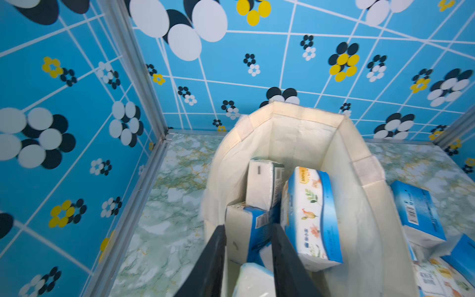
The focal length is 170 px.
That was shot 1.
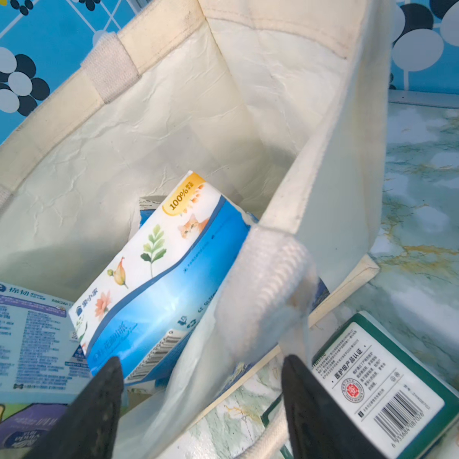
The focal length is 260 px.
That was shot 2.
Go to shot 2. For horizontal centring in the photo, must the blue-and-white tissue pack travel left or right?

Right

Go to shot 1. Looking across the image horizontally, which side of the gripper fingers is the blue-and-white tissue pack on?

Right

